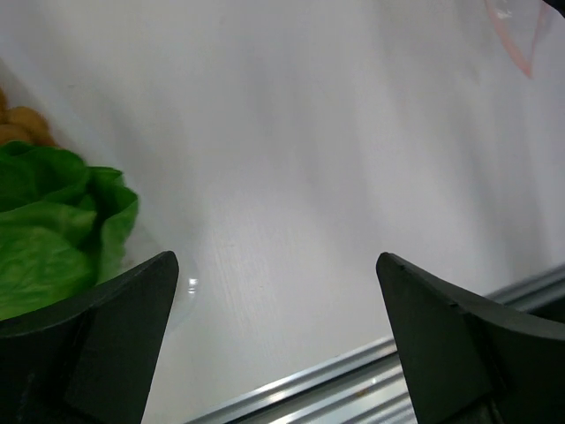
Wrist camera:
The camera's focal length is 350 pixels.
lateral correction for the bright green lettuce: left by 10 cm
